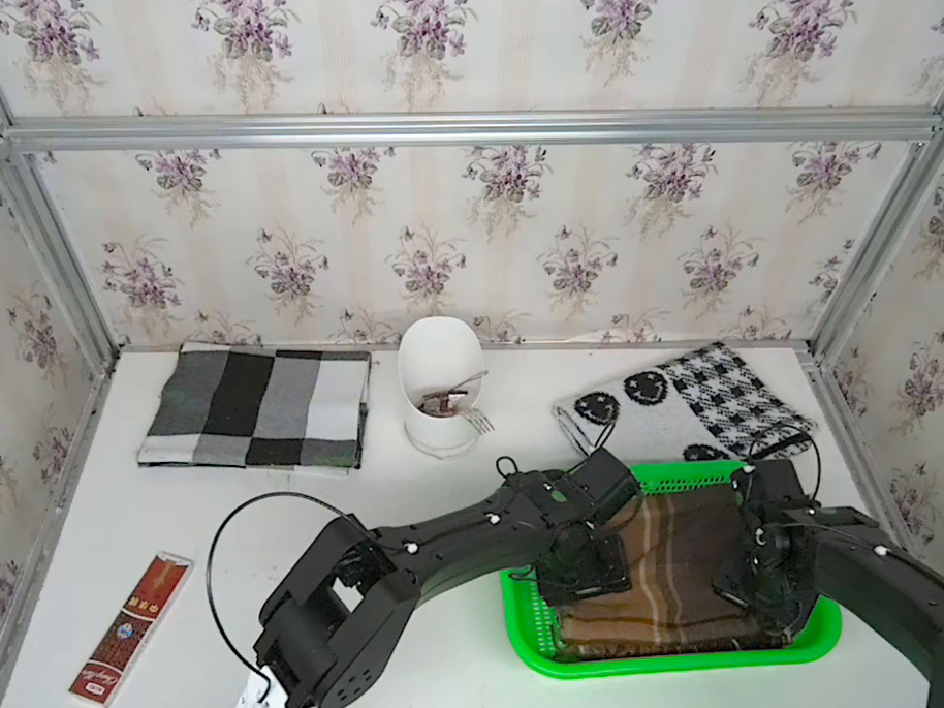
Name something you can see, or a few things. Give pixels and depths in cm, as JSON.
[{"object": "black white checkered scarf", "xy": [221, 406], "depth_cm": 112.2}]
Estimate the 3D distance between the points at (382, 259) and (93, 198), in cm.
41.6
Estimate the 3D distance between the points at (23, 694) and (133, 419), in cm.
41.0
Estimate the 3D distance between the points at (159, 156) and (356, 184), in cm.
26.5
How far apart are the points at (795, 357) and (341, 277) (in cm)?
75.0
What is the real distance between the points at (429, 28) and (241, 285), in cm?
48.1
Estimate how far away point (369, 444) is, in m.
1.11
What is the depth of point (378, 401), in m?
1.17
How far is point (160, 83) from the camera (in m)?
0.94
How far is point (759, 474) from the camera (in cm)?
75.4
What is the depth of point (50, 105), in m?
0.95
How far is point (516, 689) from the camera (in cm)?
87.8
